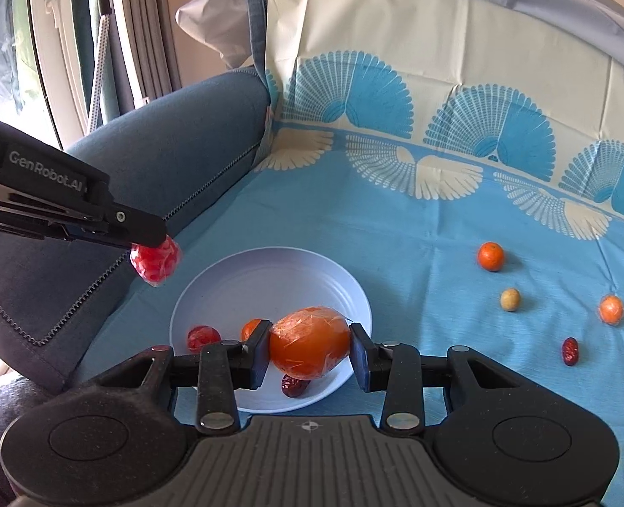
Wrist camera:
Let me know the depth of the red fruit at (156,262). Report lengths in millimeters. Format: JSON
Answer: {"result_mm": 179}
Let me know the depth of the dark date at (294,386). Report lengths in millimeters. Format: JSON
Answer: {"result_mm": 252}
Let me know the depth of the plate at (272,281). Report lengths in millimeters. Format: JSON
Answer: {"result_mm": 353}
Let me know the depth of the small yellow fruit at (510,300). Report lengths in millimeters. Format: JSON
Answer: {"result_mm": 308}
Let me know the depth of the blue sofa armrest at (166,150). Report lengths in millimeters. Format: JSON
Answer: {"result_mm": 393}
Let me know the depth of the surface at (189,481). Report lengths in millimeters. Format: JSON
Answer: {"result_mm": 39}
